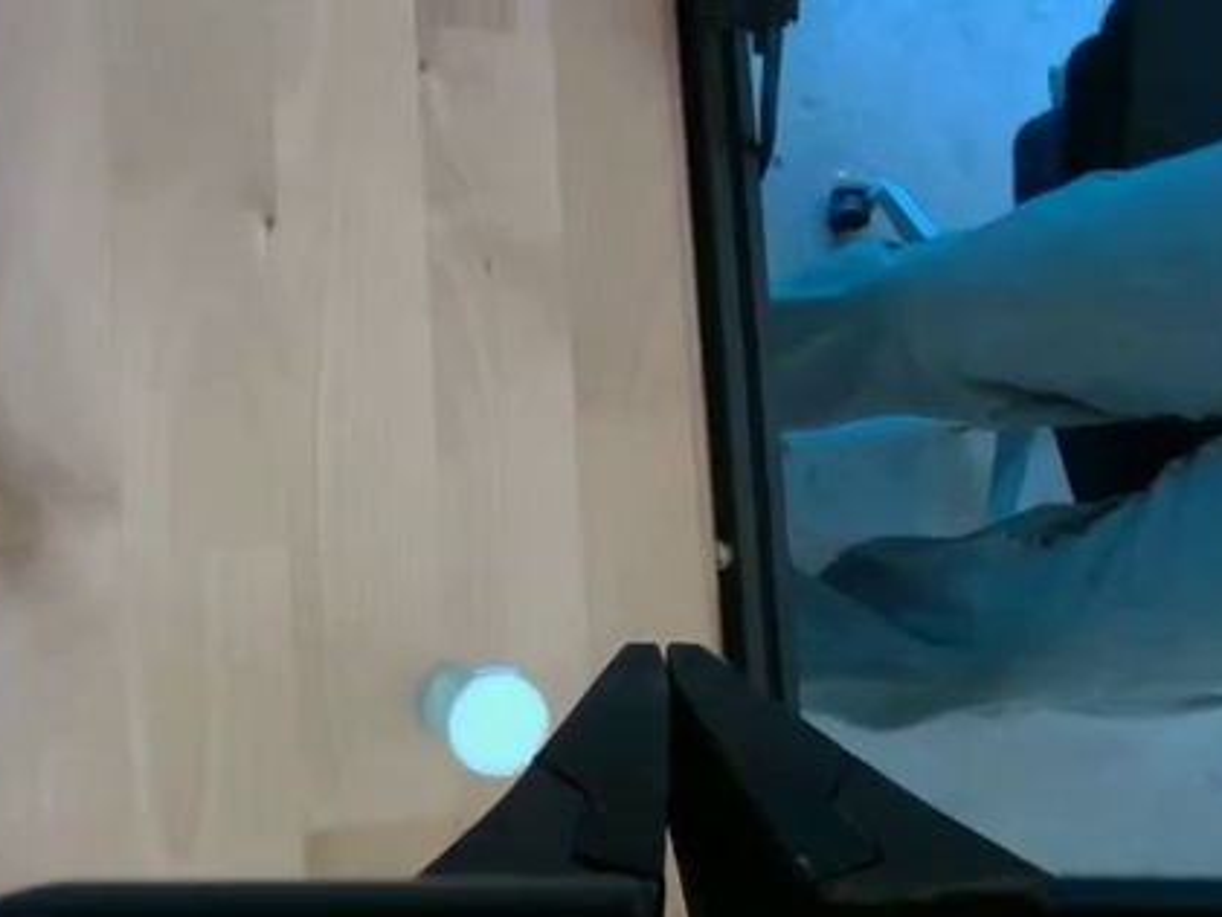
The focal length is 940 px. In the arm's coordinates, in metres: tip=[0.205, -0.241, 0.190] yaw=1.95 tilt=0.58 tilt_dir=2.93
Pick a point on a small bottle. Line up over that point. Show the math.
Small bottle: at (480, 700)
Spot straight below the gripper: (386, 668)
Offset right in the image ≈ 0.015 m
Offset up in the image ≈ -0.007 m
Image right, in the arm's axes = (cos(yaw), sin(yaw)) = (cos(1.95), sin(1.95)) = (-0.370, 0.929)
Image up, in the arm's axes = (-sin(yaw), cos(yaw)) = (-0.929, -0.370)
Move = offset right × image right + offset up × image up = 0.015 × (-0.370, 0.929) + (-0.007) × (-0.929, -0.370) = (0.001, 0.017) m
Goal = tip + move = (0.205, -0.241) + (0.001, 0.017) = (0.206, -0.224) m
Distance to move = √(0.001² + 0.017²) = 0.017 m
Lined up to begin with (within 0.02 m)? 0.017 < 0.02, so yes
